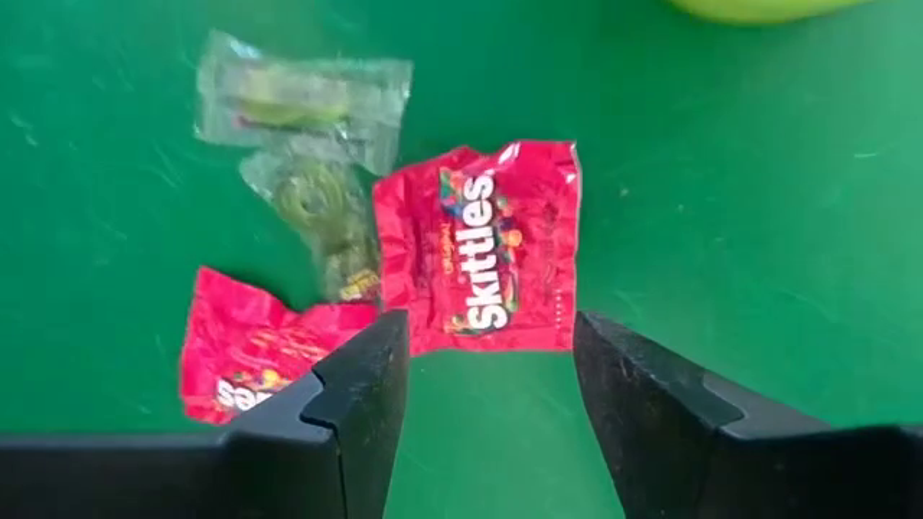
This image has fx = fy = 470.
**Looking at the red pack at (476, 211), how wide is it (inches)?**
Around 2.8 inches across.

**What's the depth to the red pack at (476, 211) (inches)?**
6.6 inches.

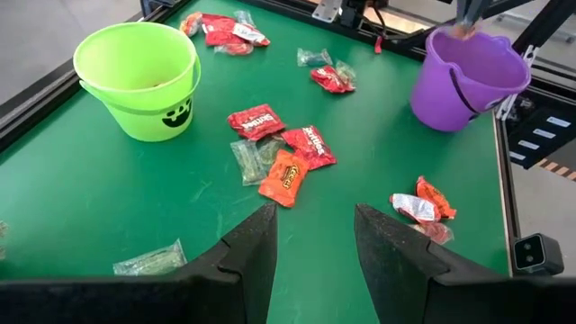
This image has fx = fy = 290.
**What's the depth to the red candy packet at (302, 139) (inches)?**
18.6 inches.

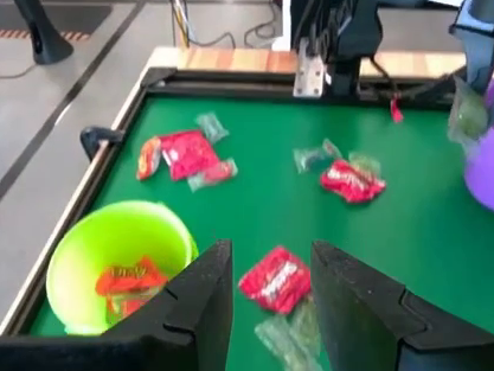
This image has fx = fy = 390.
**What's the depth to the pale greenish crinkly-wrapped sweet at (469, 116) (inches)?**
10.1 inches.

